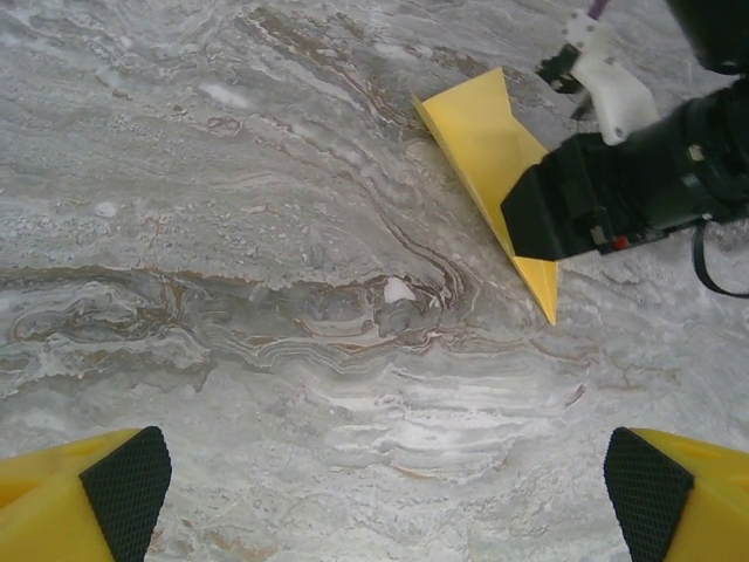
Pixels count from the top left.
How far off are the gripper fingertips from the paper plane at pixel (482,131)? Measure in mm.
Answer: roughly 315 mm
